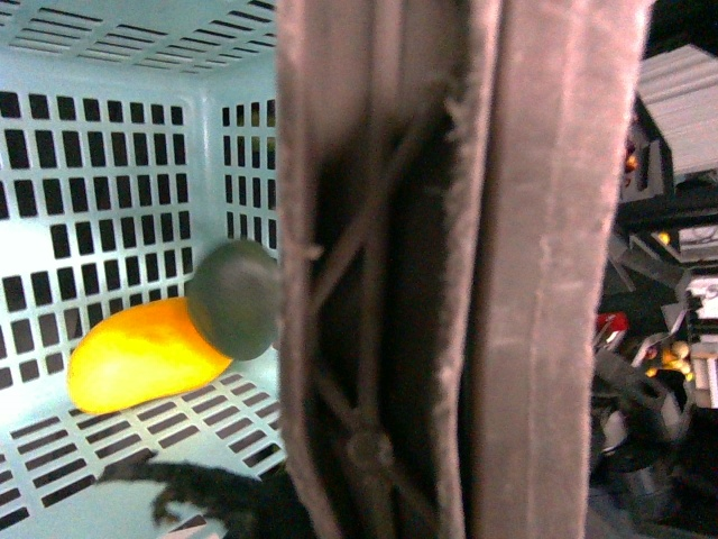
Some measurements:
**What depth does the camera see pixel <134, 162> at?
[1] 0.292 m [2] 0.068 m [3] 0.140 m**
1

**Does the gap between the lens and the mango at <139, 355> exceed 0.15 m?
[1] No [2] Yes**
2

**How much more distant from the viewpoint is pixel <122, 396> than pixel <155, 43>?
[1] 0.117 m [2] 0.057 m**
2

**Please report the distance between the lens and pixel <56, 518>.
[1] 0.058 m [2] 0.113 m [3] 0.426 m [4] 0.219 m**
4

**what depth is pixel <205, 168> at
[1] 0.319 m [2] 1.448 m [3] 0.680 m [4] 0.150 m**
1

**Say how far the mango at <139, 355> is from pixel <56, 518>.
[1] 0.017 m [2] 0.091 m [3] 0.052 m [4] 0.029 m**
2

**dist pixel <122, 396> to pixel <155, 43>?
[1] 0.102 m [2] 0.025 m [3] 0.205 m [4] 0.051 m**
3

